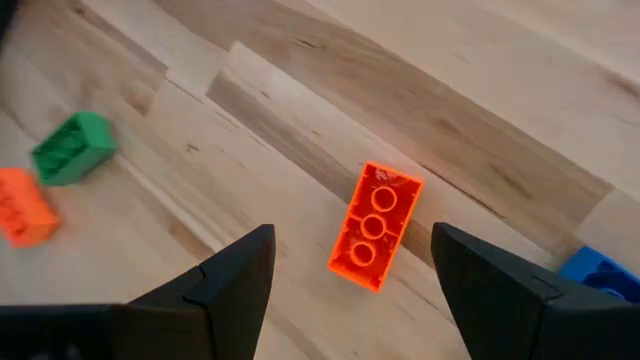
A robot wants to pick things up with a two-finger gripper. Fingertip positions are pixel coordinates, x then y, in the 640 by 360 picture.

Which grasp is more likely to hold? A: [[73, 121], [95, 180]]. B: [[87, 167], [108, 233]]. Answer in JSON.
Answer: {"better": "A", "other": "finger_hits_object"}

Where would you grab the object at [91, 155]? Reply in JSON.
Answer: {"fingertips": [[73, 110], [83, 199]]}

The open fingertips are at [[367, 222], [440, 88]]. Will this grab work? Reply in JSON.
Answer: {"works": false, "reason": "finger_hits_object"}

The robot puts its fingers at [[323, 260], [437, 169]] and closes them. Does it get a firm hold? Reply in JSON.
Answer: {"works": true}

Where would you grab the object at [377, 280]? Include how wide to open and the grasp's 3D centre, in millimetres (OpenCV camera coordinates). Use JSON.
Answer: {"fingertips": [[337, 204], [423, 241]], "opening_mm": 54, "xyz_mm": [31, 24, 189]}

